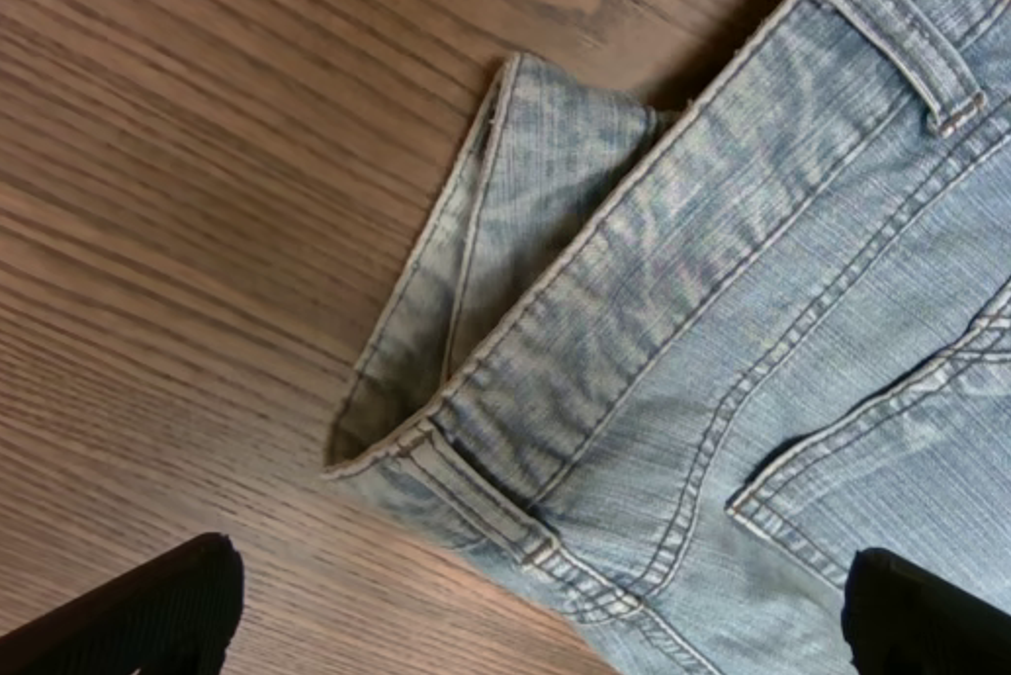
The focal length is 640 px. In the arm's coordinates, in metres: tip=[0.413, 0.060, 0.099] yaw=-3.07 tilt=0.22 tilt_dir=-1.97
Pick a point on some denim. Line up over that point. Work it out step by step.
Denim: pixel (765, 347)
Spot straight below the gripper: (510, 372)
Gap right in the picture ≈ 0.083 m
Gap up in the picture ≈ 0.006 m
Picture right, in the arm's axes = (cos(yaw), sin(yaw)) = (cos(-3.07), sin(-3.07)) = (-0.997, -0.072)
Picture up, in the arm's axes = (-sin(yaw), cos(yaw)) = (0.072, -0.997)
Move = gap right * picture right + gap up * picture up = 0.083 * (-0.997, -0.072) + 0.006 * (0.072, -0.997) = (-0.082, -0.012) m
Goal = tip + move = (0.413, 0.060) + (-0.082, -0.012) = (0.331, 0.048) m
Distance to move = sqrt((-0.082)^2 + (-0.012)^2) = 0.083 m
Lined up before moving (within 0.02 m)? 0.083 >= 0.02, so no
